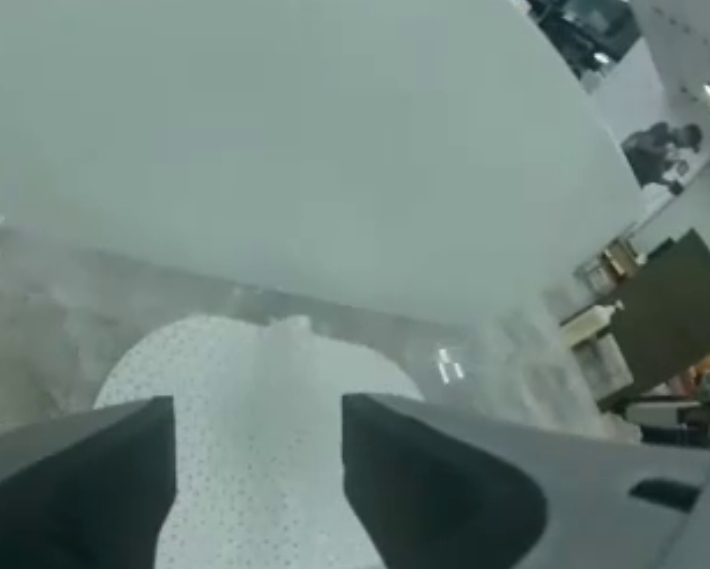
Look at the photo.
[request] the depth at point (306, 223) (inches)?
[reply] About 24 in
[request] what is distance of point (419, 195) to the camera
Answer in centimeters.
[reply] About 64 cm
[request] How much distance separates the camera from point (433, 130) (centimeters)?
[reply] About 53 cm
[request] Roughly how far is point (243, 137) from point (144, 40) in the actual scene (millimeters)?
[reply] About 182 mm
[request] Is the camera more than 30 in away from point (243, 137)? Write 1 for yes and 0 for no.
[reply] 0
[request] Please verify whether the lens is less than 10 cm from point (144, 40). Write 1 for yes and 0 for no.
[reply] 0
